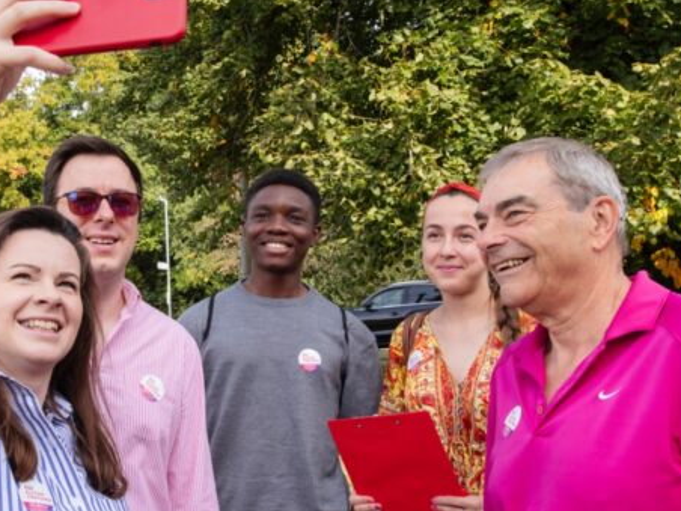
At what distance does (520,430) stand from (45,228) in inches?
49.6

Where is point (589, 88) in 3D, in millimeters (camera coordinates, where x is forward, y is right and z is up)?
(7637, 2124, 1426)

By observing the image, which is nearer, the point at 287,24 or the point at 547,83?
the point at 547,83

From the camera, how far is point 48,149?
29784 millimetres

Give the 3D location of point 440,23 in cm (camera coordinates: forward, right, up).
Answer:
(865, 97, 225)

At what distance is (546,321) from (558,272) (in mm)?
170

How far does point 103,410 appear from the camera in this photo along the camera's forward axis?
8.16ft

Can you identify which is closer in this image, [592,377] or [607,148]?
[592,377]

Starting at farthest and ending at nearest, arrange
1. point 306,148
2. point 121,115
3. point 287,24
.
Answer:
point 121,115 > point 287,24 > point 306,148

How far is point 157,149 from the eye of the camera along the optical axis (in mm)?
13647

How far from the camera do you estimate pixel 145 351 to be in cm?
272

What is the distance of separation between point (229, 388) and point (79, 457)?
1376 mm

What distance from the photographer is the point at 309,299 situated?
3760 mm

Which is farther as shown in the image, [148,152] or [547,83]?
[148,152]

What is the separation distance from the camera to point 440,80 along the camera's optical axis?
26.8 feet

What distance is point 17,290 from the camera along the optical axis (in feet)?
6.32

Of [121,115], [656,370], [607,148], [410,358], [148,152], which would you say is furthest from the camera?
[121,115]

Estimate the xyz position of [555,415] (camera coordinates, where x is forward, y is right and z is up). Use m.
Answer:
(2.13, 0.51, -0.38)

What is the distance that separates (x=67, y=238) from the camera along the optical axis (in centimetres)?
210

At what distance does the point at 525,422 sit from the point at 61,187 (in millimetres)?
1668

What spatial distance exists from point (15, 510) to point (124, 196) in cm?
141

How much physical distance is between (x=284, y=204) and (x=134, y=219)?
3.27 ft

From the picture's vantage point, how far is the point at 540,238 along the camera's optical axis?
87.4 inches
